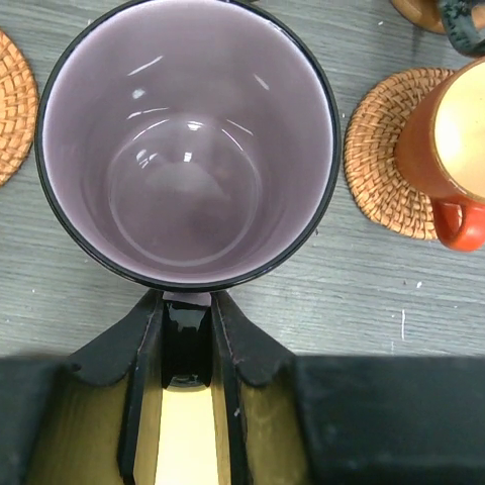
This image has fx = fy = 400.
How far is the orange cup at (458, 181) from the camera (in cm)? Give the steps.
Actual span ≈ 7.8 cm
Edge pixels: (458, 71), (458, 250)
Span in the image = 250 − 71 = 179 px
Depth = focal length × actual span / span in the image = 400 × 7.8 / 179 = 17.4 cm
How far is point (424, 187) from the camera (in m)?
0.191
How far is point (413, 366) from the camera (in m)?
0.034
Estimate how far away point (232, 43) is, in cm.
12.8
